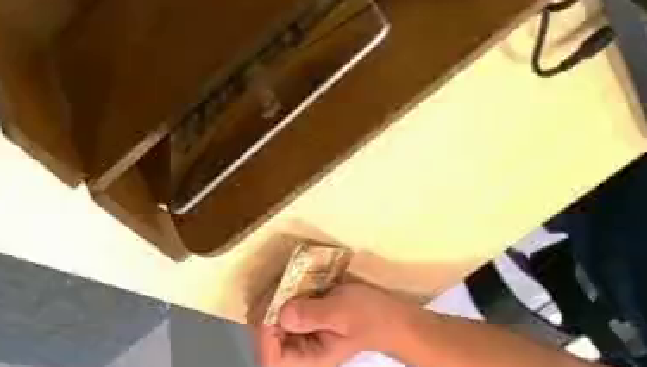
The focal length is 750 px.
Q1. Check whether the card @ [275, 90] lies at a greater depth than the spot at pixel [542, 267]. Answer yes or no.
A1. No

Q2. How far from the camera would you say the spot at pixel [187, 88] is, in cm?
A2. It's about 17.2 centimetres away.

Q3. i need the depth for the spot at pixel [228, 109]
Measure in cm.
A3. Depth: 15.8 centimetres.

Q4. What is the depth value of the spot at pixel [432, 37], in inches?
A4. Its depth is about 6.9 inches.

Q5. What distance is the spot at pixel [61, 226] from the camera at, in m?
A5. About 0.355 metres from the camera.

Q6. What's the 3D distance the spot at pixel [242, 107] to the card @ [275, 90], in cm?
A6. Around 0.9 centimetres, point to point.

